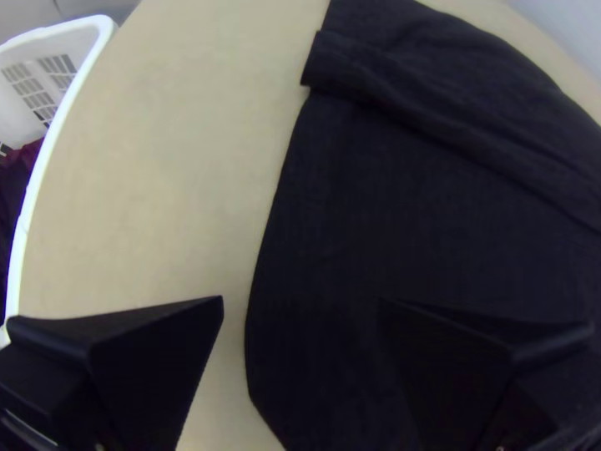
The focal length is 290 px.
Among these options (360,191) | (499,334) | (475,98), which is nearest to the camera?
(499,334)

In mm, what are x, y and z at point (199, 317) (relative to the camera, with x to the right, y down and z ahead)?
(-32, 29, 83)

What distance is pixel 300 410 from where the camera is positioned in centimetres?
13.9

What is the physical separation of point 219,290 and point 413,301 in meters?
0.110

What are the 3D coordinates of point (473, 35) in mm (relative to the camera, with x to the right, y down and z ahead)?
(168, -186, 197)

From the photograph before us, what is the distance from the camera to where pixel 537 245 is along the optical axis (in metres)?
0.171

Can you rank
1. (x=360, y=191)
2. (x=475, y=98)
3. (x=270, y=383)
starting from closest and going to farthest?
(x=270, y=383), (x=360, y=191), (x=475, y=98)

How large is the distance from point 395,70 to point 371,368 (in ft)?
0.644

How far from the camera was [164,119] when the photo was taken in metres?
0.165

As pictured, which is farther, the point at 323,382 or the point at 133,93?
the point at 133,93

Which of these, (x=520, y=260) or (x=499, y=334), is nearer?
(x=499, y=334)

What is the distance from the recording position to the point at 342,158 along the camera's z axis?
166 millimetres

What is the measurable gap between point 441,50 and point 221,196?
0.214 metres

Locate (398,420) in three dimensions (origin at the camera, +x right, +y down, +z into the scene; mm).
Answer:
(61, 120, 141)

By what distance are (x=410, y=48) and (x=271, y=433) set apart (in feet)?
0.940

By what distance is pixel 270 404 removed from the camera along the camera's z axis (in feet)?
0.456

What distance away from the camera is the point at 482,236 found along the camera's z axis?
0.167m

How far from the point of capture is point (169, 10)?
18.5 centimetres

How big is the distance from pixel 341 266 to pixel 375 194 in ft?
0.154

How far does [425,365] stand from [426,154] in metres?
0.142

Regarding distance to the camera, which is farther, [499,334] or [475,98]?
[475,98]

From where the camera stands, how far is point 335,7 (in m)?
0.192

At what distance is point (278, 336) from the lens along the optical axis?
14.6 centimetres
